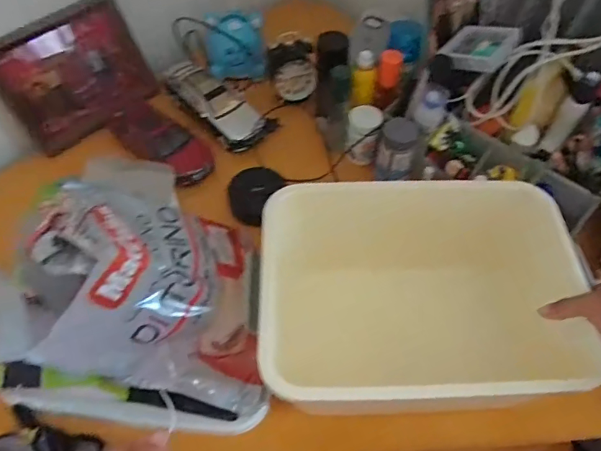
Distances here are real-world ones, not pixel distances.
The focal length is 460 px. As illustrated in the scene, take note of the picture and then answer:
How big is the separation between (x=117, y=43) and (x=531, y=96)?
2.096 ft

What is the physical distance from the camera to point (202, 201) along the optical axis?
70.4 centimetres

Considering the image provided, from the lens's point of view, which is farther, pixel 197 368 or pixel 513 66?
pixel 513 66

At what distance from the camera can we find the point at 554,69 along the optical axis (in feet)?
2.010

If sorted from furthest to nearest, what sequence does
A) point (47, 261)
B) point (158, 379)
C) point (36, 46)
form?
point (36, 46) → point (158, 379) → point (47, 261)

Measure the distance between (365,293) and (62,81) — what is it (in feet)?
1.850

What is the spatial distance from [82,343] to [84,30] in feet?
1.738

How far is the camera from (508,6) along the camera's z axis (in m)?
0.696

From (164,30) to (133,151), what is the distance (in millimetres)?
222

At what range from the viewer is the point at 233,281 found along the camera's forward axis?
1.659ft

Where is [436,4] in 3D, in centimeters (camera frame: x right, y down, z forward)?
(19.3, -31.3, 64.2)

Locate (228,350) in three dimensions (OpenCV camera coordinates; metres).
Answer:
(-0.079, 0.139, 0.518)

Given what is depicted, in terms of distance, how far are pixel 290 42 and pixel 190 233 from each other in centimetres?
41.3

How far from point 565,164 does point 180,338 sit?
1.784ft

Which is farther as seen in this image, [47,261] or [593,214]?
[593,214]

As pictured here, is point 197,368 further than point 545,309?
Yes

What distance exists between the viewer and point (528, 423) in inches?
23.90

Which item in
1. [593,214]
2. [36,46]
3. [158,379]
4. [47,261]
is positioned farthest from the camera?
[36,46]

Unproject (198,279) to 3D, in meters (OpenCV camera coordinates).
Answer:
(-0.103, 0.055, 0.474)

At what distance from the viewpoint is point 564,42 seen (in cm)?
64.2

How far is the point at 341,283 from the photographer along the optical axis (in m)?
0.608

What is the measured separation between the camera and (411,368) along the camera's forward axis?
61.9cm

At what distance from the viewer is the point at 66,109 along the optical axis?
0.748 meters
